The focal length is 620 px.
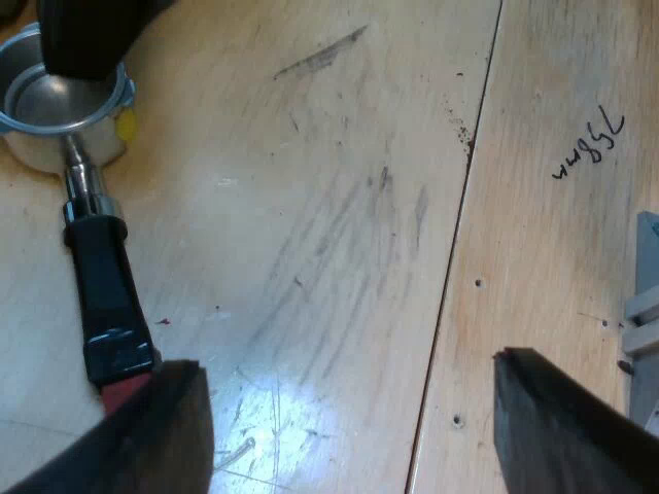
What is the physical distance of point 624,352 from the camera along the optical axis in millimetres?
319

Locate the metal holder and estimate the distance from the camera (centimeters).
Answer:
(62,114), 30.2 centimeters

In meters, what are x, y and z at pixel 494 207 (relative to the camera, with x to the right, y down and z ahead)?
(0.085, -0.030, 0.338)

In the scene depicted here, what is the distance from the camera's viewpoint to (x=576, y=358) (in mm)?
313

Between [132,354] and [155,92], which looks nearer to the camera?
[132,354]

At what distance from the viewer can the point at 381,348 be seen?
0.295 meters

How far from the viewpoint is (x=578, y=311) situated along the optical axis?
0.323 meters

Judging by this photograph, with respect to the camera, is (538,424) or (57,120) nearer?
(538,424)

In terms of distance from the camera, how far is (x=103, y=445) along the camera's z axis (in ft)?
0.282

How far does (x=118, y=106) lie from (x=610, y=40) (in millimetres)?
309

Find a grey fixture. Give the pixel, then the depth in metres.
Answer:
(644, 319), 0.322 metres

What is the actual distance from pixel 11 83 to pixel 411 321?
213mm

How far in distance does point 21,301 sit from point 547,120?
0.964ft

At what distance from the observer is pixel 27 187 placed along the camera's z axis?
290 millimetres

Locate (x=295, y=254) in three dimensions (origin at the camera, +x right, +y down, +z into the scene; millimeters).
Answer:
(-21, -4, 304)

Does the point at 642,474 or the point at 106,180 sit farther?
the point at 106,180

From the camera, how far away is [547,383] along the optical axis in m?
0.100

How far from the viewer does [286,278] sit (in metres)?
0.299

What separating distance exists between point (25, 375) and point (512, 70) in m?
0.308
